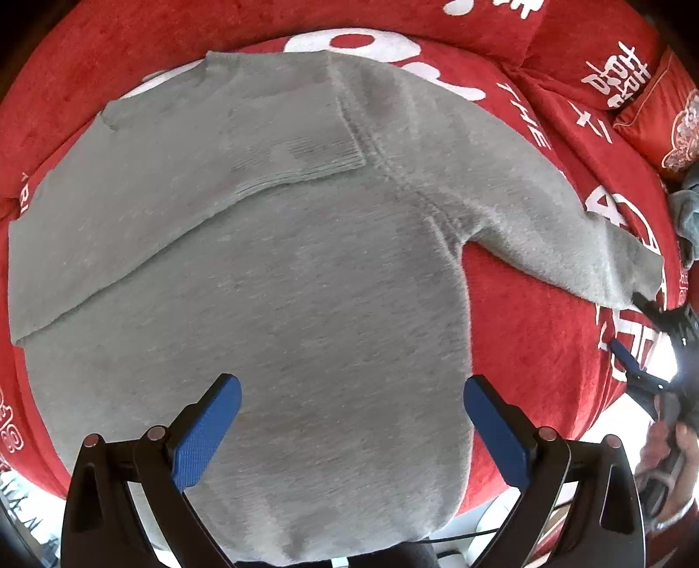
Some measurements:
[request] 8 cm — is the grey sweater at column 271, row 284 closer than that to the camera?
[reply] no
[request] How far away does the spot at column 127, row 248 sit from the point where this was shot? Roughly is fine.
[reply] about 14 cm
[request] What depth does the camera see the spot at column 219, row 273 at? Roughly is fine.
[reply] about 14 cm
[request] What's the distance from my viewpoint to the spot at column 407, row 255? Roughly is fine.
[reply] about 15 cm
[request] Let me know the depth of the spot at column 171, row 239. Roughly is fine.
[reply] about 14 cm
[request] Is the spot at column 510, row 437 nearer the camera than the spot at column 335, row 98, or is it the reverse?
[reply] the spot at column 510, row 437
[request] I'd like to know the distance between the spot at column 407, row 255 and the grey sweater at column 271, row 284. Roughly is fine.
[reply] about 8 cm
